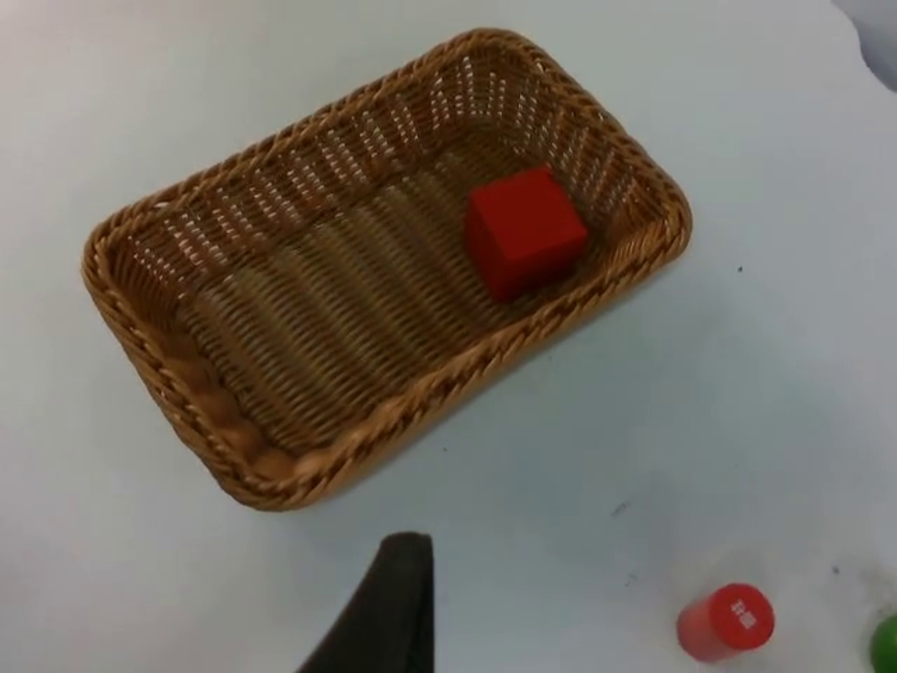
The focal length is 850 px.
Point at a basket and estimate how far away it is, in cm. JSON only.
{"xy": [156, 365], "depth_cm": 42.1}
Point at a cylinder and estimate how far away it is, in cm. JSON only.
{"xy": [725, 620], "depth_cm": 37.8}
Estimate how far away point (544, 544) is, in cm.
45.1
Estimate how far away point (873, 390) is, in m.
0.50
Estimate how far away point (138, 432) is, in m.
0.47
